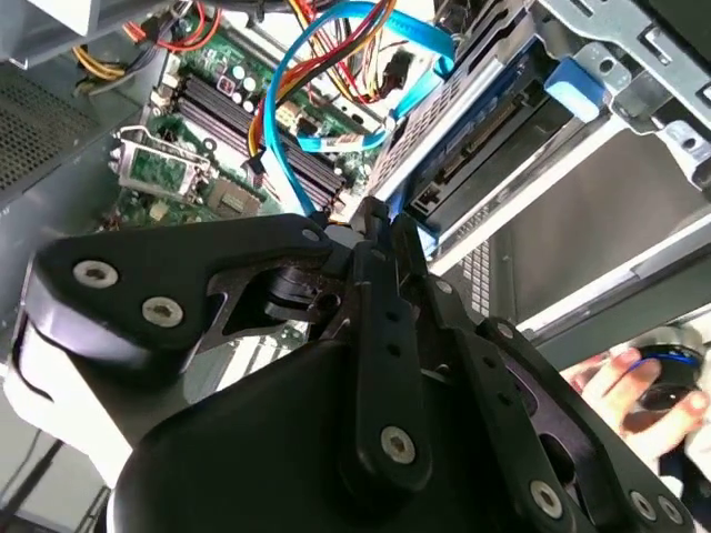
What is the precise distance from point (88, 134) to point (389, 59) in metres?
0.210

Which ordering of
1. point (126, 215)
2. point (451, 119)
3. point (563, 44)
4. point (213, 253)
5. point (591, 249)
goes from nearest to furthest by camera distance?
point (213, 253)
point (563, 44)
point (451, 119)
point (591, 249)
point (126, 215)

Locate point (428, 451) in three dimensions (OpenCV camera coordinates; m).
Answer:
(0.011, 0.028, 0.066)

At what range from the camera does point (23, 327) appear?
0.070m

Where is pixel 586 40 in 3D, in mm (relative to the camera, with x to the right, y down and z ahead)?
(63, -61, 118)

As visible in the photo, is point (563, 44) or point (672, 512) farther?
point (563, 44)

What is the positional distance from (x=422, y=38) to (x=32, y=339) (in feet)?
0.583

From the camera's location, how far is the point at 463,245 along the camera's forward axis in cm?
17.7

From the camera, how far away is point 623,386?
0.363 metres

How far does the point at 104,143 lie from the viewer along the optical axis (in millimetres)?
315

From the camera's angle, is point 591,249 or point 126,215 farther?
point 126,215

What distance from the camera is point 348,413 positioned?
0.069 meters

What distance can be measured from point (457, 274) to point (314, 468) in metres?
0.187

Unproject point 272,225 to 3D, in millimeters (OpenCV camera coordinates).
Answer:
(-20, -9, 107)

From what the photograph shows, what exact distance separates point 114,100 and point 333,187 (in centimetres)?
17.8

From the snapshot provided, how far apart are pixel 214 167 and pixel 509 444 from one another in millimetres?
328

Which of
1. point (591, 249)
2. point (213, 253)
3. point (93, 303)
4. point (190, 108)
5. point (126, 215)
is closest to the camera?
point (93, 303)

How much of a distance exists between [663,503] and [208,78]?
0.321 m

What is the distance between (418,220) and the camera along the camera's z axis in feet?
0.574

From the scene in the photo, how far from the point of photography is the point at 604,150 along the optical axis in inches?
9.41

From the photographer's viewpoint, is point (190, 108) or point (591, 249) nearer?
point (591, 249)

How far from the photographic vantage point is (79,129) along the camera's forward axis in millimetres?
298

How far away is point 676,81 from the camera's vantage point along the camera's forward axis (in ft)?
0.363
